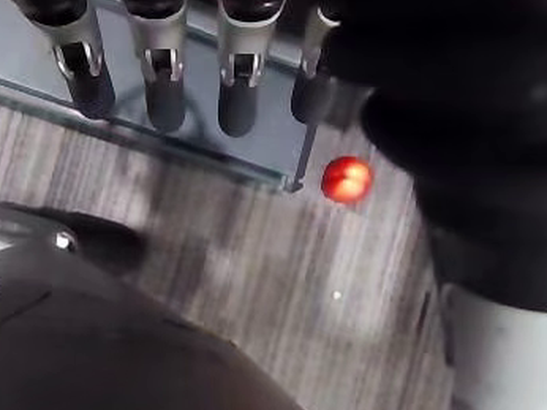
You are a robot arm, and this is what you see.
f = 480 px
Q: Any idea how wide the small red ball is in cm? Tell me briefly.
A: The estimated width of the small red ball is 5.4 centimeters.
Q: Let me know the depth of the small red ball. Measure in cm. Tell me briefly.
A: The small red ball has a depth from the camera of 53.6 centimeters.
